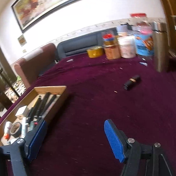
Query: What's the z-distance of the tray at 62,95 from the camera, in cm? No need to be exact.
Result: 31
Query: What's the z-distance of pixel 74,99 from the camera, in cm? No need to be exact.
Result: 32
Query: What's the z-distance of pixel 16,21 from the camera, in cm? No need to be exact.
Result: 160
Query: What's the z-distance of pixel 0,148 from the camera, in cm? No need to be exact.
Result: 5
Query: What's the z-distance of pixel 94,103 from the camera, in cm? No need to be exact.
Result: 28
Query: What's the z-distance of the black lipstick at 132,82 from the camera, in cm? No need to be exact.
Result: 29
